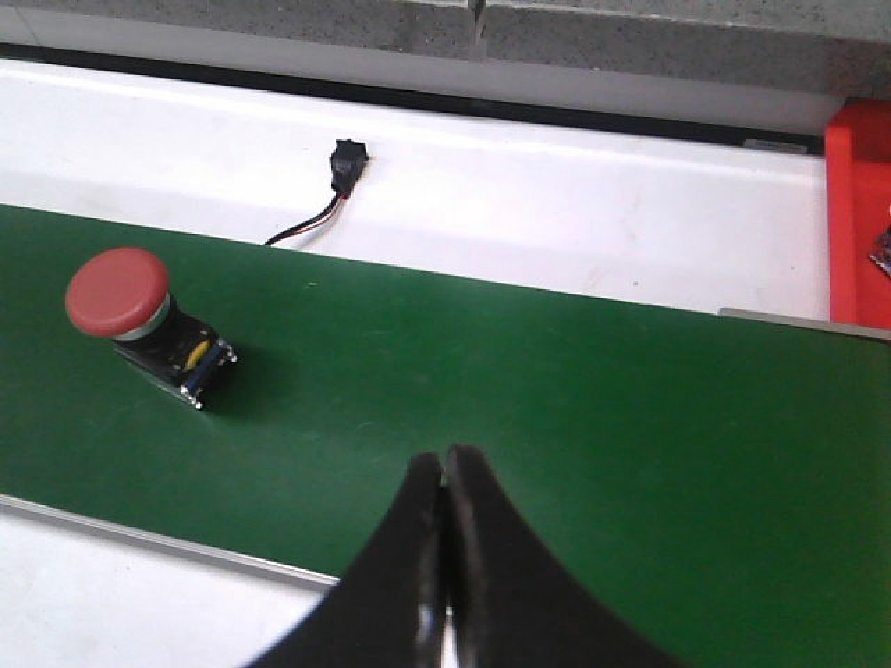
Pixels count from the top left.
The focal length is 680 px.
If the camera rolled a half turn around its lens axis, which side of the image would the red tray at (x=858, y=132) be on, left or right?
Left.
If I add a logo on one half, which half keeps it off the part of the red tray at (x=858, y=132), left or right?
Left.
